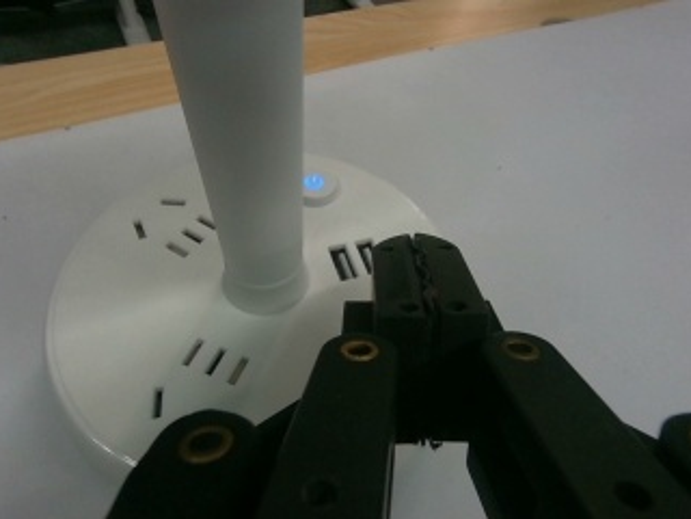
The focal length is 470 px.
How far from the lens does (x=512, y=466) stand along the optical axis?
6.3 cm

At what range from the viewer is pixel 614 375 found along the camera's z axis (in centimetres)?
15.6

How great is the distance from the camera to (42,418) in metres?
0.14

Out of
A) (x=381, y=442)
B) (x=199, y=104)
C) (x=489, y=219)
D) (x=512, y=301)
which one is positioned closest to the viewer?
(x=381, y=442)

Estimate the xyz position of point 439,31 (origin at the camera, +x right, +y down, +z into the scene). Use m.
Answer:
(0.066, -0.160, 0.325)

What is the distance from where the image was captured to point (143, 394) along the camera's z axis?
113 millimetres

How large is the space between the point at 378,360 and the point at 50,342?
0.09 m

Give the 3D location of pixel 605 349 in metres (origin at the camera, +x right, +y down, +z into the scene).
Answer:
(0.093, 0.032, 0.162)

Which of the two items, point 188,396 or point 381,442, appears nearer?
point 381,442

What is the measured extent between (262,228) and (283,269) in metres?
0.02

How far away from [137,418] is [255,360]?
0.03m

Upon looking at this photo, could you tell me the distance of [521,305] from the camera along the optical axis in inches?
6.74

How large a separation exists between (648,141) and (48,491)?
0.953 feet

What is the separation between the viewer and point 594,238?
0.634ft

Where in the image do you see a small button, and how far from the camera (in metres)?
(316, 187), 0.157 metres

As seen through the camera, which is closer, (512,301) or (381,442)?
(381,442)

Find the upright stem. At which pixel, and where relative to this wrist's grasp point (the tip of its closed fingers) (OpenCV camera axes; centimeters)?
[234, 139], offset (-3.5, -2.9, -2.7)

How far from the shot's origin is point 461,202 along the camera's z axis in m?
0.20

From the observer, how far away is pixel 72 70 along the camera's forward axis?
0.27 metres
